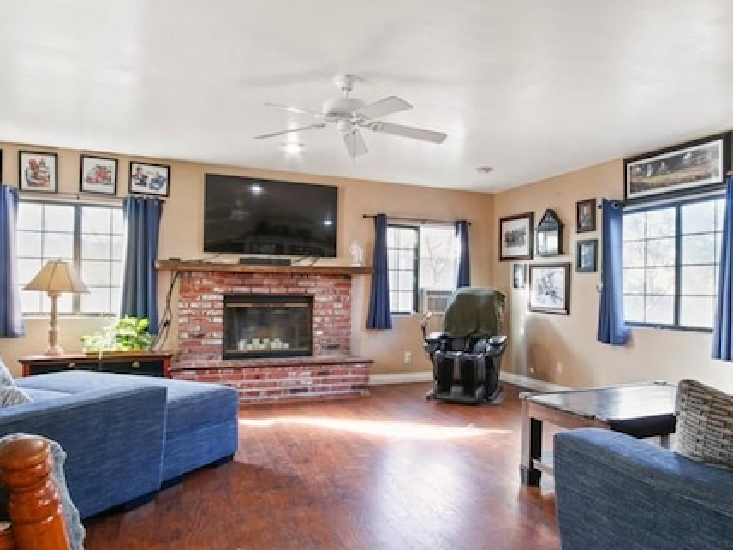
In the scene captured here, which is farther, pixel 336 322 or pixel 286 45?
pixel 336 322

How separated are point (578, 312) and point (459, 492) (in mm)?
3135

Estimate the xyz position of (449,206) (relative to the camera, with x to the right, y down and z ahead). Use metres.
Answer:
(1.09, -0.87, 6.95)

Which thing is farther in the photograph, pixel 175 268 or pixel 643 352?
pixel 175 268

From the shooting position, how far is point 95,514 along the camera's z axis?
9.16 feet

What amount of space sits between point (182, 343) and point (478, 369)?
309 cm

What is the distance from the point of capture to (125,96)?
4053 millimetres

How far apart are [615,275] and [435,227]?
99.1 inches

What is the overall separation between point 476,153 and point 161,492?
148 inches

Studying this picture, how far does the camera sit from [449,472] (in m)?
3.43

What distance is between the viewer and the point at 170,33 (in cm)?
302

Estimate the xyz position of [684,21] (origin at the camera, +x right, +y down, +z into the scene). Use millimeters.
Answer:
(1535, -1224, 2505)

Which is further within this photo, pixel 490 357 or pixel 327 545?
pixel 490 357

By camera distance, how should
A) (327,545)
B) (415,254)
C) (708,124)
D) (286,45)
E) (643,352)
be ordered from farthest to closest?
1. (415,254)
2. (643,352)
3. (708,124)
4. (286,45)
5. (327,545)

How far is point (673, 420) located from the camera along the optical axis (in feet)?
8.75

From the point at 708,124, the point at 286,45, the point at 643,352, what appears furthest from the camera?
the point at 643,352

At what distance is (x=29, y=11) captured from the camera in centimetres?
287

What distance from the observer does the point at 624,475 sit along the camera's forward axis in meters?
1.68

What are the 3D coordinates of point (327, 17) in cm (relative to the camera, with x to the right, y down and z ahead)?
(-17, -124, 273)

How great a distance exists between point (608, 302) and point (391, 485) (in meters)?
2.97

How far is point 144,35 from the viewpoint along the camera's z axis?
3.06 meters

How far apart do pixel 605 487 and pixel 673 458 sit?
0.86 ft

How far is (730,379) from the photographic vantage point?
3.92 meters
